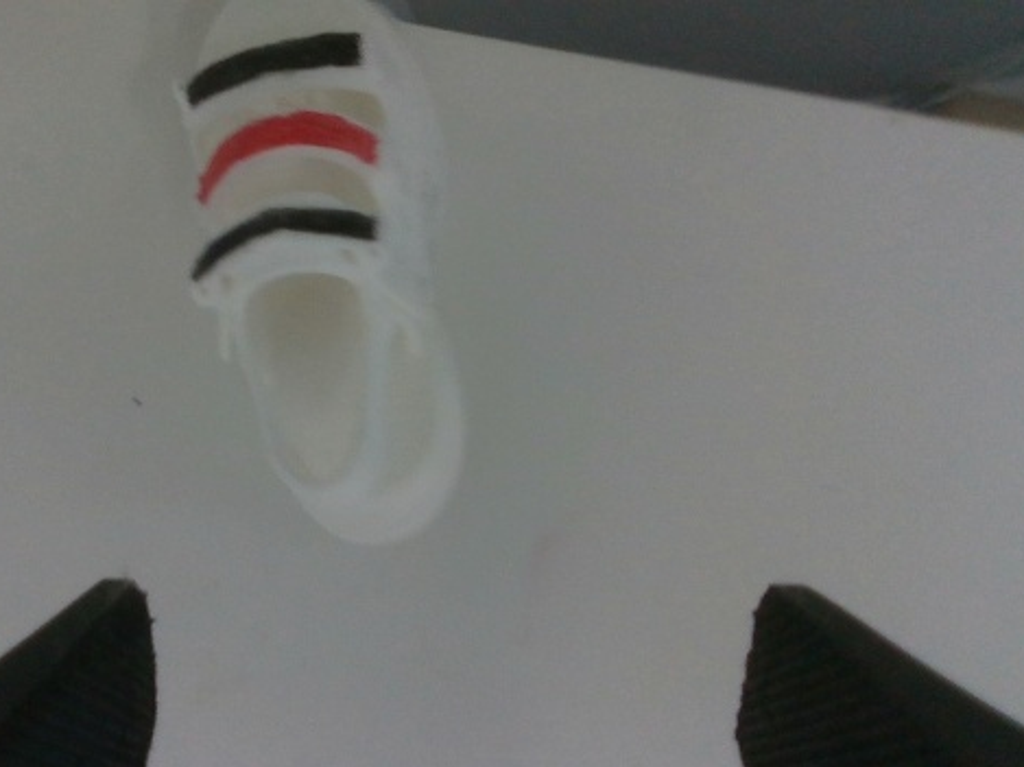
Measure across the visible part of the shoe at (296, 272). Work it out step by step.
Physical span: about 5.3 cm
Endpoints: (190, 283), (429, 260)
Span in the image = sqrt((429 - 190)^2 + (283 - 260)^2) = 240 px
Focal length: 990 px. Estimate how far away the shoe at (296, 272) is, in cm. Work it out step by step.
Depth = focal length * physical span / span in the image = 990 * 5.3 / 240 = 21.9 cm
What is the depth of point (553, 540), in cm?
24.7
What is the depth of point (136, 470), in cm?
27.3
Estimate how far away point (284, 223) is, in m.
0.200
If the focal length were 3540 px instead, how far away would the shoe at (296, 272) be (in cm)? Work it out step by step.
Depth = focal length * physical span / span in the image = 3540 * 5.3 / 240 = 78.2 cm
